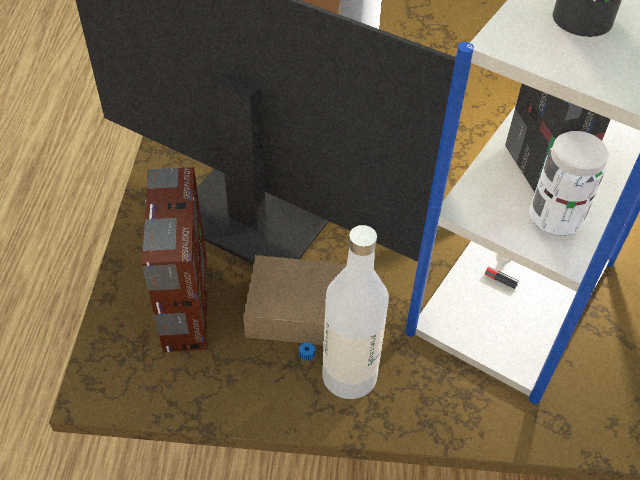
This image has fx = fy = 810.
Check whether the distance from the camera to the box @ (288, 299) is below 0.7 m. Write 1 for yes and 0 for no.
0
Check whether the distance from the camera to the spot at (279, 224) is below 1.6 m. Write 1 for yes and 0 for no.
1
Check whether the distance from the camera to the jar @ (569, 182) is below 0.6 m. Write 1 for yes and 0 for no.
0
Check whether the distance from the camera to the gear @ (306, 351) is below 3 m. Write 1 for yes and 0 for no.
1
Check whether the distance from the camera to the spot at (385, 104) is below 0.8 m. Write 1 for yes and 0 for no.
0
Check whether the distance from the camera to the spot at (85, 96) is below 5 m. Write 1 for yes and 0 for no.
1
